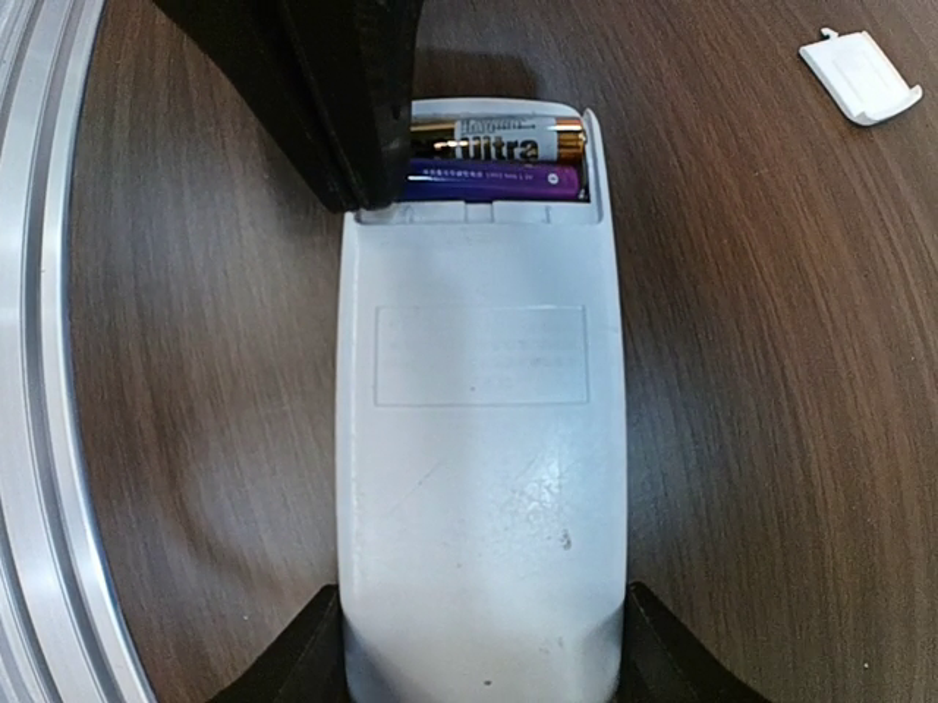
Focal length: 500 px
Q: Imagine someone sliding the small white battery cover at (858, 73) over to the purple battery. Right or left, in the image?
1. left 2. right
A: 1
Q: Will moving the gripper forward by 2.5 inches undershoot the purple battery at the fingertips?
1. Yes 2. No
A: 2
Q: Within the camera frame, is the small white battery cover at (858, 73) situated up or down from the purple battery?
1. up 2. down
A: 1
